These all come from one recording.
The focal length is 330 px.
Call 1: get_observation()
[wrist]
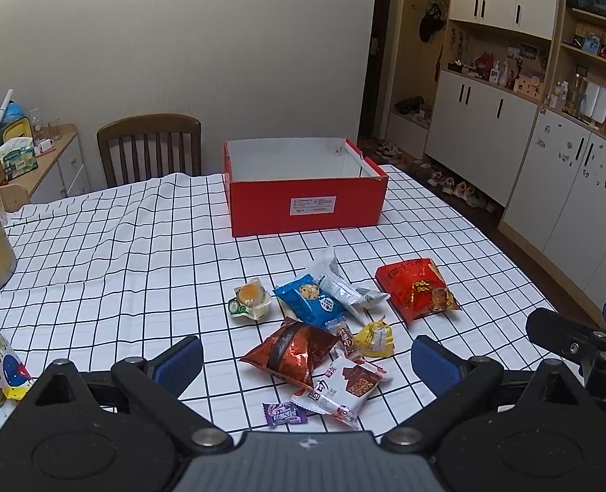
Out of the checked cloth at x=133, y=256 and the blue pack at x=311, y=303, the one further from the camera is the checked cloth.
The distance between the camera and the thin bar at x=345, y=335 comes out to 38.8 centimetres.
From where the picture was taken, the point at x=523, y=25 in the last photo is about 147.1 centimetres away.
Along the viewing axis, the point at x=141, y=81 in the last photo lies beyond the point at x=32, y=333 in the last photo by 73.1 centimetres.
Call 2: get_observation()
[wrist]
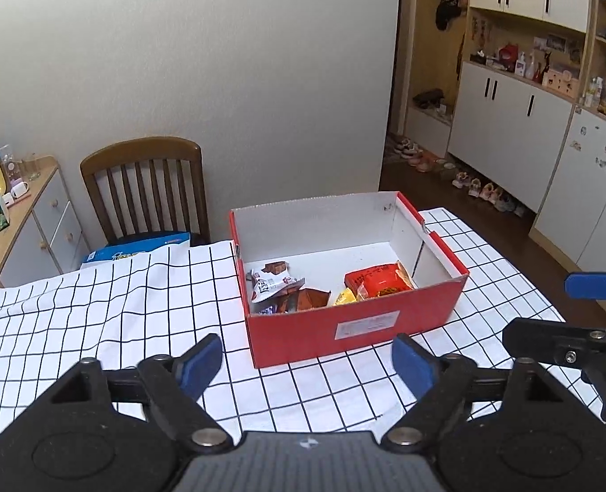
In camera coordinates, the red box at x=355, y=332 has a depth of 39.0 centimetres.
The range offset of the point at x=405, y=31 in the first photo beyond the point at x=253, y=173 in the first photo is 190.3 centimetres.
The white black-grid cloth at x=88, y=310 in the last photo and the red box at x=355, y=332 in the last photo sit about 41.5 centimetres from each other.
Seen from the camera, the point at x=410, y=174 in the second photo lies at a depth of 254.6 centimetres.
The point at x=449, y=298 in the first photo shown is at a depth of 43.1 centimetres.
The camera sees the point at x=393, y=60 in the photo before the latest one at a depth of 281.1 centimetres.
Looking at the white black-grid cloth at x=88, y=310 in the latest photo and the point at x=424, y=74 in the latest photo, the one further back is the point at x=424, y=74 in the latest photo.
